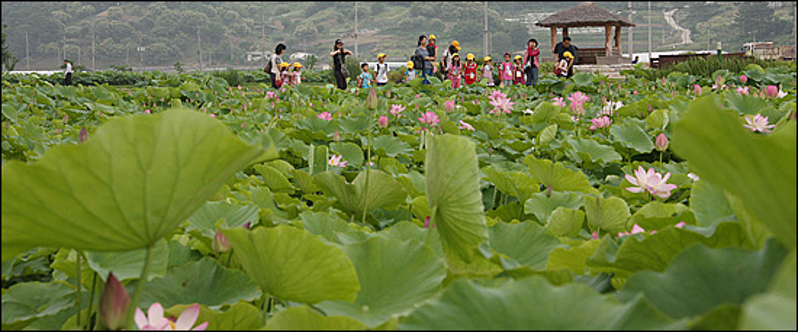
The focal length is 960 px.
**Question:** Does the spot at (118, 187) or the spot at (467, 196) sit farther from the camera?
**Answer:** The spot at (467, 196)

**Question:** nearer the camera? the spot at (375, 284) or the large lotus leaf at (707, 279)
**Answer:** The large lotus leaf at (707, 279)

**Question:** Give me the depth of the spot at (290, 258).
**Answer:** 293 cm

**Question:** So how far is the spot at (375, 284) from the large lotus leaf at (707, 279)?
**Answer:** 103 cm

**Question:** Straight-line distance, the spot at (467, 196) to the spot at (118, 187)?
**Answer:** 115 cm

